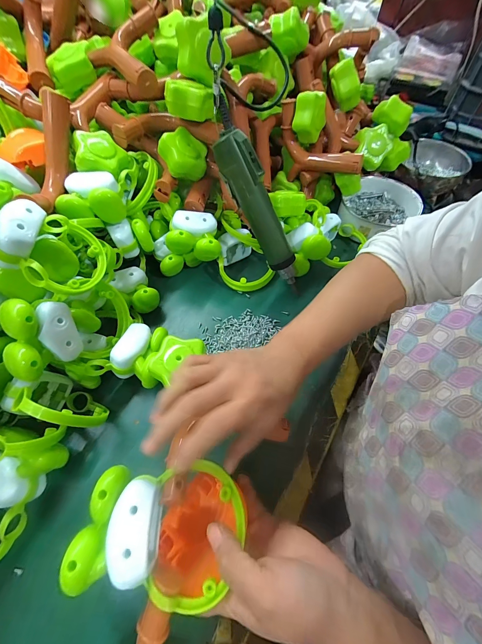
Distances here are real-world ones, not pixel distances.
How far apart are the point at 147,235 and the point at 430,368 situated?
0.39 meters

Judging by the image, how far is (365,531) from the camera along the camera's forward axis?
10.66 inches

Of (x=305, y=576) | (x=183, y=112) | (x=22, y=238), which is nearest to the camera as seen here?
(x=305, y=576)

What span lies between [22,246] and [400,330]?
1.201ft

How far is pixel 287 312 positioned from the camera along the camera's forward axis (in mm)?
450

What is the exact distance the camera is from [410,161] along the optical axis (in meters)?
0.60

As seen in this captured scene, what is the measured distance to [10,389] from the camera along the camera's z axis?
29.4 cm

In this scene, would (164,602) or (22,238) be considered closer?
(164,602)

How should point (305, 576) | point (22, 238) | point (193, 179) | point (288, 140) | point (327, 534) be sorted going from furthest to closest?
point (288, 140) > point (193, 179) > point (327, 534) > point (22, 238) > point (305, 576)

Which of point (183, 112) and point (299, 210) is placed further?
point (299, 210)

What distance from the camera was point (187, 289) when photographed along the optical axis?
1.559ft

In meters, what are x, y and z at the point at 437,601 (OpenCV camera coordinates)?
(0.119, 0.169, 0.166)

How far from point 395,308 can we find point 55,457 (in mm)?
412

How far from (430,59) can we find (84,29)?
28.31 inches

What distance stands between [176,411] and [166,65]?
1.706ft

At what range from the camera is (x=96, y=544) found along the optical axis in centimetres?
21.2

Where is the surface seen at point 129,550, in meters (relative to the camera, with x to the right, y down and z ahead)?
(-0.082, 0.167, 0.202)

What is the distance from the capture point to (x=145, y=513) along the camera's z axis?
0.704ft

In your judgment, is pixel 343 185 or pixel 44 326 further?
pixel 343 185

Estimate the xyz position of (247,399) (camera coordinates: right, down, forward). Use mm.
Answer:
(5, 64, 227)

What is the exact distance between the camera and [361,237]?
50.9cm

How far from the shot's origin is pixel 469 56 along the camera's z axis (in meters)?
0.63

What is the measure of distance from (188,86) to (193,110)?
0.075 feet
